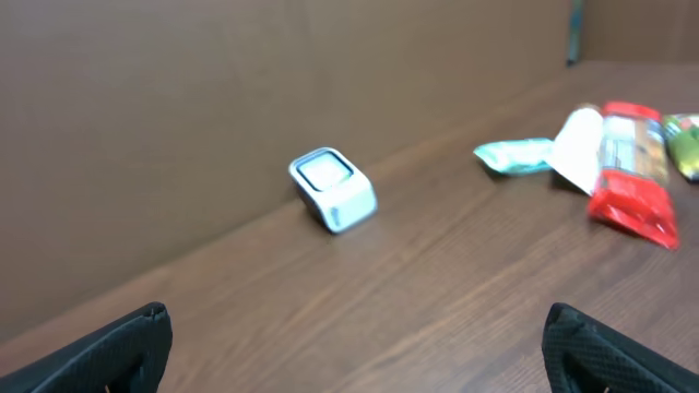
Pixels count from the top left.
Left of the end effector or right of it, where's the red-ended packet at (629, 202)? right
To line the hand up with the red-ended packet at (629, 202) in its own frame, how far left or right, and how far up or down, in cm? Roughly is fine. right 31 cm, down 10 cm
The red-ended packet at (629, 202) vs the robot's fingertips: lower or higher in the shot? higher
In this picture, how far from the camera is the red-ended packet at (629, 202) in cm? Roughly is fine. approximately 39 cm
